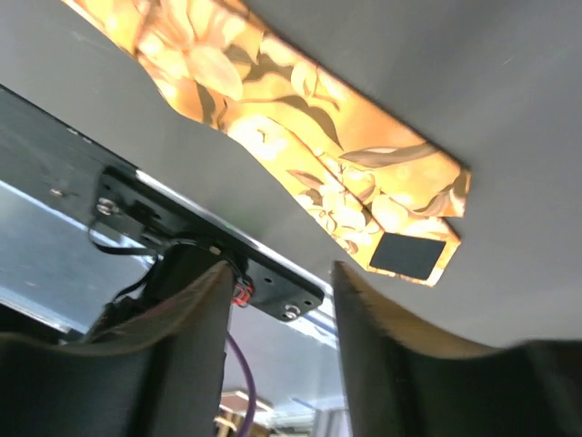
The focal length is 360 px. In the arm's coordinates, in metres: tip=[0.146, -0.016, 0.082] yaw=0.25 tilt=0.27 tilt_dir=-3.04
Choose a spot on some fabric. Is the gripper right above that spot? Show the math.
Fabric: pixel (365, 175)
Where the gripper would land: (318, 163)
Gap right in the image: about 0.026 m
Gap up in the image: about -0.003 m
Image right, in the arm's axes = (cos(yaw), sin(yaw)) = (cos(0.25), sin(0.25)) = (0.969, 0.247)
Image up, in the arm's axes = (-sin(yaw), cos(yaw)) = (-0.247, 0.969)
Move = gap right * image right + gap up * image up = 0.026 * (0.969, 0.247) + (-0.003) * (-0.247, 0.969) = (0.026, 0.004) m
Target = tip + move = (0.146, -0.016) + (0.026, 0.004) = (0.172, -0.012) m
Length of the move = sqrt(0.026^2 + 0.004^2) = 0.026 m
Lined up (within 0.02 m)? 0.026 >= 0.02, so no
